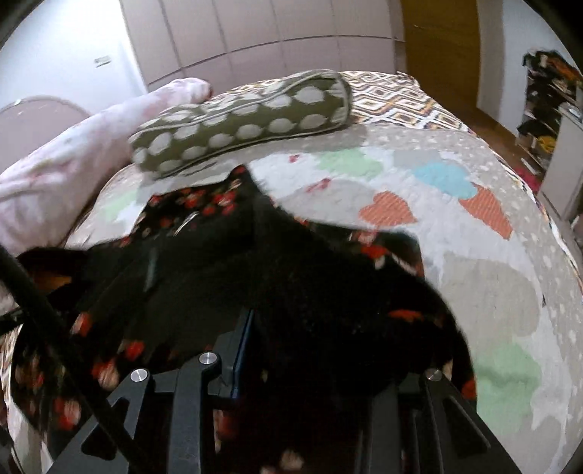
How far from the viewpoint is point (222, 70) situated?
5.047 feet

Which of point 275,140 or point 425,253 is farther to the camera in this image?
point 275,140

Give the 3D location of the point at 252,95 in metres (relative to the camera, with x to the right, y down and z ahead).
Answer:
(-0.063, -0.238, 0.336)

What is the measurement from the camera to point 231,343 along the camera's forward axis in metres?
0.082

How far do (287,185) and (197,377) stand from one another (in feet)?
0.824

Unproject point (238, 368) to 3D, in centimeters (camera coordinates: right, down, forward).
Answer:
(-1.8, 4.5, 7.0)

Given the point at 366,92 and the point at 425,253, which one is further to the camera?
the point at 366,92

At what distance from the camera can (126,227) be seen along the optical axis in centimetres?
29.7

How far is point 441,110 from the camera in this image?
478 millimetres

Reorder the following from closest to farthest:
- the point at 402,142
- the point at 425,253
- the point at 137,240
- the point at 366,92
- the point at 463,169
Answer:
the point at 425,253
the point at 137,240
the point at 463,169
the point at 402,142
the point at 366,92

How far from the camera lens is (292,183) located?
0.945 ft

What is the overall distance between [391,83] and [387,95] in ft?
0.704

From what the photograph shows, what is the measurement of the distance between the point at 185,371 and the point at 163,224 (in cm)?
22.2

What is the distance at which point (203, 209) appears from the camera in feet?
0.803

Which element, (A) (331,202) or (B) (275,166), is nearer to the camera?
(A) (331,202)

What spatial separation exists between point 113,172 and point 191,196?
43.1cm

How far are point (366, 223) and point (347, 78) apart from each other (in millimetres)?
850

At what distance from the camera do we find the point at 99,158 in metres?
0.413

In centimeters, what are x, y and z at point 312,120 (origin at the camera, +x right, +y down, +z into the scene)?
(3.5, -19.1, 34.6)

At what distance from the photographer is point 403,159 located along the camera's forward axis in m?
0.298

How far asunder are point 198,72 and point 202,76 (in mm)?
57

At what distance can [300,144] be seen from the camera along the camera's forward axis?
14.20 inches

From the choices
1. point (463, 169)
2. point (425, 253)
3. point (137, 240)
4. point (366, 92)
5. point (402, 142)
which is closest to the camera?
point (425, 253)
